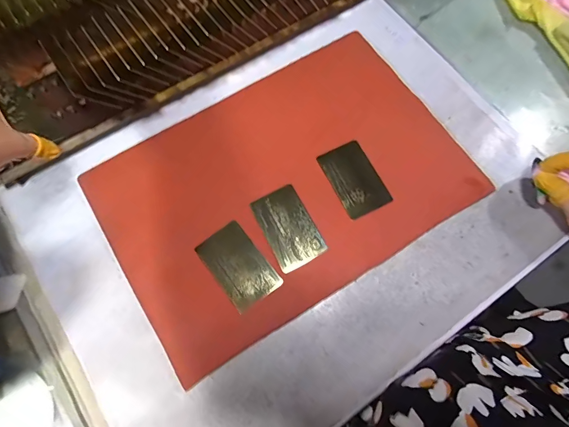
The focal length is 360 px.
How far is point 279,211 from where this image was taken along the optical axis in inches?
15.37

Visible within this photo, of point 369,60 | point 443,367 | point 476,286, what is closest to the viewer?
point 443,367

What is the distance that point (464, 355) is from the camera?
0.240m

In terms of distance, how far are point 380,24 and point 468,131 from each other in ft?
0.623

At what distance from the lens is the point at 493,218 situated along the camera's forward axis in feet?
1.293

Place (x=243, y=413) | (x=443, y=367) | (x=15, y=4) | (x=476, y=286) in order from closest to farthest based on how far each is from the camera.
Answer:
(x=443, y=367) → (x=243, y=413) → (x=476, y=286) → (x=15, y=4)

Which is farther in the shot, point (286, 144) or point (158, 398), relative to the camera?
point (286, 144)

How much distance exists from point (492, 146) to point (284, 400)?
36.5 centimetres

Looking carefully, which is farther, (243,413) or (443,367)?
(243,413)

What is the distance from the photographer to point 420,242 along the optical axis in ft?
1.277

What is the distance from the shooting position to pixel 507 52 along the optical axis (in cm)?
47.8

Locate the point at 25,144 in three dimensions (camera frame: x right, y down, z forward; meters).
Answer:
(-0.204, -0.054, 0.285)

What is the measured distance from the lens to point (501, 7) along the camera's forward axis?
494 mm

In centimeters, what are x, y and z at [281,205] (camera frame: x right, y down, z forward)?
(-0.4, -0.9, 39.2)

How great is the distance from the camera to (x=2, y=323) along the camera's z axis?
0.370 metres

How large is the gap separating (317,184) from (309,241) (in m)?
0.066

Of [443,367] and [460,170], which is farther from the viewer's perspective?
[460,170]

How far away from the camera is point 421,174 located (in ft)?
1.334

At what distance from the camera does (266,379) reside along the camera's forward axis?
349 mm

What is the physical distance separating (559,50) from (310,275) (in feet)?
1.426

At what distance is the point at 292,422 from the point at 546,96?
479 mm

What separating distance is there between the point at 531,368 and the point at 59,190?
18.21 inches

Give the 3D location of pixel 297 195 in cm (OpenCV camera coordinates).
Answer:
(1.4, -2.0, 39.9)
